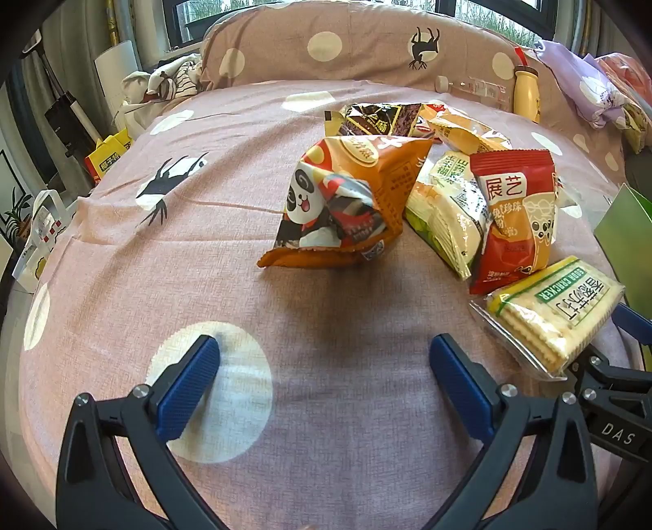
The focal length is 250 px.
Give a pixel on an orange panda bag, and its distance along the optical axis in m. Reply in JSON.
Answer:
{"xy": [346, 200], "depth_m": 0.085}

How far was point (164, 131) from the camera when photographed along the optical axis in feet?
0.802

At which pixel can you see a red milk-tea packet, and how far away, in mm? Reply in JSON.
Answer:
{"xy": [515, 220], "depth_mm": 101}

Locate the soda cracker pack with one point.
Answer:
[558, 310]

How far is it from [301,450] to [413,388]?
0.052 m

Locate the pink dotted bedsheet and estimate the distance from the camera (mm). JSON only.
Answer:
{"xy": [122, 265], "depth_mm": 125}

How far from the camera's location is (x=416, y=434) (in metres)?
0.080

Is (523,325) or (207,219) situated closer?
(523,325)

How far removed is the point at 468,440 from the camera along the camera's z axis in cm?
7.5

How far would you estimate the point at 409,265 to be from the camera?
129mm

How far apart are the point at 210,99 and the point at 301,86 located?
149mm

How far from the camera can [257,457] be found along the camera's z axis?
7.5 cm

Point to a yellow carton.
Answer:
(108, 157)

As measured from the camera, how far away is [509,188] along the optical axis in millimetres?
96

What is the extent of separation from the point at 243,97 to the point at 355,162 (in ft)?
0.990

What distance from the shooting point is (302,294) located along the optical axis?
12.0cm

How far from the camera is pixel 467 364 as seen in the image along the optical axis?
7.8 cm

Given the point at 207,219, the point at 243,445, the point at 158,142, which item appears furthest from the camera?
the point at 158,142

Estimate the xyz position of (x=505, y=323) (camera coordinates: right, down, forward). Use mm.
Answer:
(86, 27, 95)

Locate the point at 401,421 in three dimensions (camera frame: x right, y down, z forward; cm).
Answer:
(3.0, 6.2, 8.4)

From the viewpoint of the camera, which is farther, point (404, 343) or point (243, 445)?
point (404, 343)

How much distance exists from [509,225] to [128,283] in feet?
0.723
